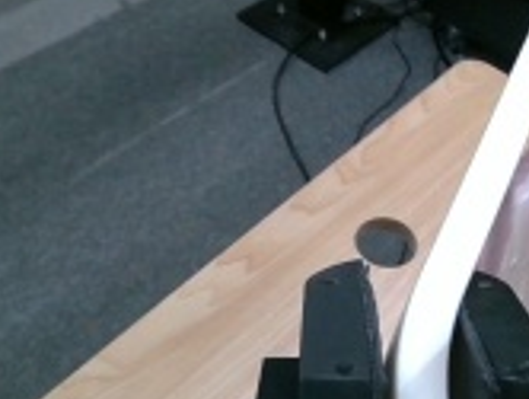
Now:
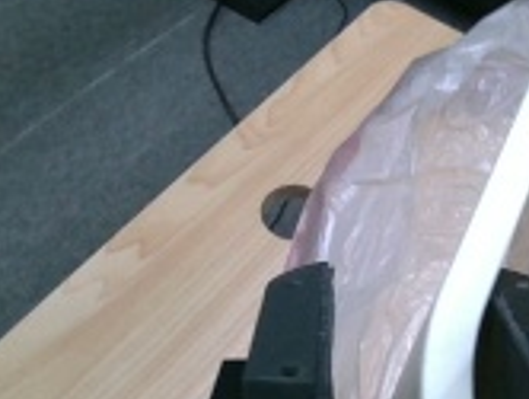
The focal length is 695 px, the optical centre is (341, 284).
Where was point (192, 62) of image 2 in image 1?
[262, 105]
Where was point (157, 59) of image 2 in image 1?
[229, 100]
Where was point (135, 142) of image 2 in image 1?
[204, 175]
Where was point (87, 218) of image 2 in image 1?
[155, 243]
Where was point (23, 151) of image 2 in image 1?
[100, 177]
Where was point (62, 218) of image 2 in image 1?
[131, 242]
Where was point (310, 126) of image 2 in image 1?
[401, 166]
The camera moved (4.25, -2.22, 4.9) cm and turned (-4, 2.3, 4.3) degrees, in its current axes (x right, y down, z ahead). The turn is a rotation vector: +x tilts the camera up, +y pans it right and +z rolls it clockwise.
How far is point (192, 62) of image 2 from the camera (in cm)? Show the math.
Match in image 1: (262, 105)
Lens distortion: small
With the camera's turn undone = (262, 105) rotated by (4, -2.3, -4.3) degrees = (216, 59)
Disparity in x = 216 − 192 = 24 px
Pixels from centre = 216 − 341 = -125 px
Depth = (focal length × move right − pixels from centre × move ahead) ÷ disparity = (695 × 4.25 − (-125) × 4.9) ÷ 24 = (2953.75 − (-612.5)) ÷ 24 = 3566.25 ÷ 24 = 148.6 cm
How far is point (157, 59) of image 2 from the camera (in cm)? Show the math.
Match in image 1: (229, 100)
Lens distortion: small
With the camera's turn undone = (229, 100) rotated by (4, -2.3, -4.3) degrees = (182, 56)
Disparity in x = 182 − 157 = 25 px
Pixels from centre = 182 − 341 = -159 px
Depth = (focal length × move right − pixels from centre × move ahead) ÷ disparity = (695 × 4.25 − (-159) × 4.9) ÷ 25 = (2953.75 − (-779.1)) ÷ 25 = 3732.85 ÷ 25 = 149.3 cm
